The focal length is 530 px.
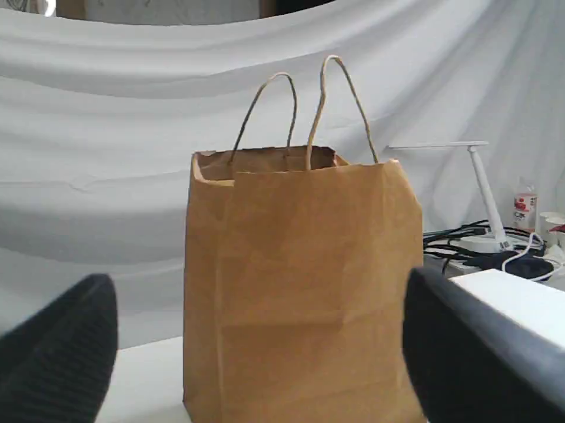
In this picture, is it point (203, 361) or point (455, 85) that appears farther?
point (455, 85)

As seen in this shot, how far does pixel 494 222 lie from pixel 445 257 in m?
0.196

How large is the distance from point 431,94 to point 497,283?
33.62 inches

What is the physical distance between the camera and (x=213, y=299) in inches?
17.76

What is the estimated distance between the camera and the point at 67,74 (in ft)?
3.611

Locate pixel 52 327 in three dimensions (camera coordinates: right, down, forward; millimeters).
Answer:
(-39, 20, 90)

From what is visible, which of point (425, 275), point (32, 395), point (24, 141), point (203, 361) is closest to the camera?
point (32, 395)

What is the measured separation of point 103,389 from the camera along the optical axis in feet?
0.362

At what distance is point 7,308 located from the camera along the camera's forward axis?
1.106m

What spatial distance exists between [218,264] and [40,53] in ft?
2.830

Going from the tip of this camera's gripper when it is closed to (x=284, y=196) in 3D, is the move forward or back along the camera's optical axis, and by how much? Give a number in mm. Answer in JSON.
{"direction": "forward", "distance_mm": 289}

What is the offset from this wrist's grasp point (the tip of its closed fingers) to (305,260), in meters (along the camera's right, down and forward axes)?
(0.024, 0.017, 0.307)

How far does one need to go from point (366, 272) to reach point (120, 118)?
0.884 metres

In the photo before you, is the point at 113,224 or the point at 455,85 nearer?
the point at 113,224

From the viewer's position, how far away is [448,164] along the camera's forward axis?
5.764 ft

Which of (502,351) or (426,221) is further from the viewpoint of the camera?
(426,221)

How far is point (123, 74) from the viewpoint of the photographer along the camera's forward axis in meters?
1.155

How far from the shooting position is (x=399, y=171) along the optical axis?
467mm

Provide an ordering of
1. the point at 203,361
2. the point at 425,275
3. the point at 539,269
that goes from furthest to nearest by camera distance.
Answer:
the point at 539,269 > the point at 203,361 > the point at 425,275

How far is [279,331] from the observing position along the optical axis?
43.9cm

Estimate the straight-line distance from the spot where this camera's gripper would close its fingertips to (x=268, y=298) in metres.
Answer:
0.314

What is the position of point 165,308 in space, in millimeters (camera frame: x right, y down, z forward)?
(-295, 244, 1342)

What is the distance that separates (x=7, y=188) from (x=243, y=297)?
0.826m

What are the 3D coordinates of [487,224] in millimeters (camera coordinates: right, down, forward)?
(682, 40, 1829)

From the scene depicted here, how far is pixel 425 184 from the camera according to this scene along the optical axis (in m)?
1.746

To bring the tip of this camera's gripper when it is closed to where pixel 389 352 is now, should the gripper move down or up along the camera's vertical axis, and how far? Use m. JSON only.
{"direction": "down", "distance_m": 0.104}

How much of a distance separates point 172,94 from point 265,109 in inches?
9.80
